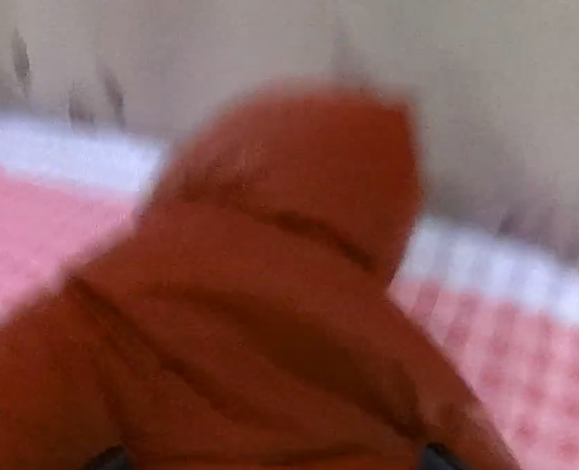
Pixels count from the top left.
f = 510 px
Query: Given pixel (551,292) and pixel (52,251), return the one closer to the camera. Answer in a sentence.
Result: Weighing pixel (551,292) against pixel (52,251) for camera distance, the nearer is pixel (551,292).
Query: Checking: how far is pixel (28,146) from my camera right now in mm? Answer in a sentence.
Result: Looking through the camera, pixel (28,146) is about 575 mm away.
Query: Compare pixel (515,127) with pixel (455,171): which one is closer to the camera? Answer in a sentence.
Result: Between pixel (515,127) and pixel (455,171), the one more in the foreground is pixel (515,127).
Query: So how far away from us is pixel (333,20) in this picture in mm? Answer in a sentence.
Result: Pixel (333,20) sits 298 mm from the camera.
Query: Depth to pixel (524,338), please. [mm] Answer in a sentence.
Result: The distance from the camera to pixel (524,338) is 281 mm.
